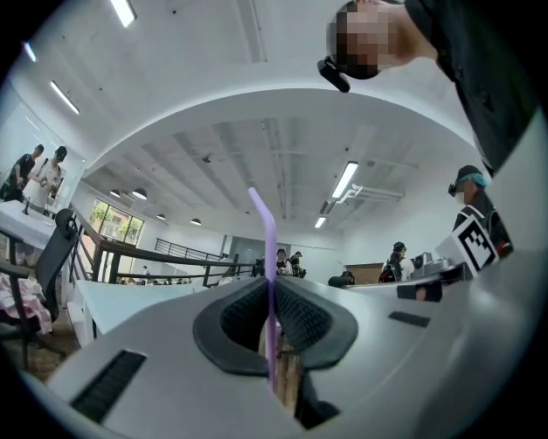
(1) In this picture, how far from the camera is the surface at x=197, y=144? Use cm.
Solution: 296.3 centimeters.
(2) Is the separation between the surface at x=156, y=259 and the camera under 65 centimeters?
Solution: No.
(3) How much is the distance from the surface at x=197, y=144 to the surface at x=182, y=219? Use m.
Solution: 5.425 meters.
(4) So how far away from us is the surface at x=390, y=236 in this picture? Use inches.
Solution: 107.5 inches.
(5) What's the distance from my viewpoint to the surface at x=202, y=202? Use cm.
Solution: 633.2 centimeters.
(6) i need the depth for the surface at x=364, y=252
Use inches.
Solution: 152.2 inches.
